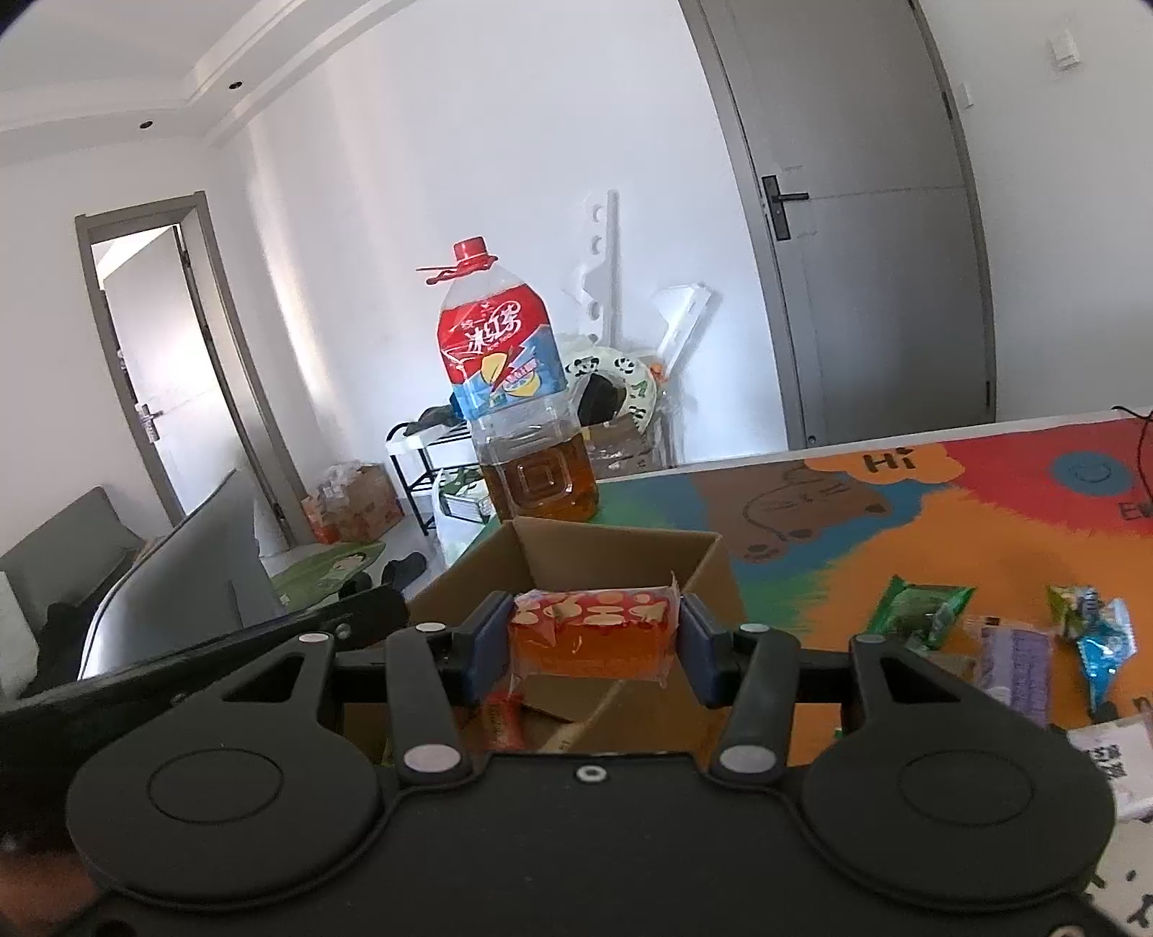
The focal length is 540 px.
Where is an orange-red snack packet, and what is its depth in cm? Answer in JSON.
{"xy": [591, 635], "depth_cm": 12.1}
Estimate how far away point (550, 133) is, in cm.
164.8
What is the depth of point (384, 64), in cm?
162.3
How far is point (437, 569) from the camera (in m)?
2.051
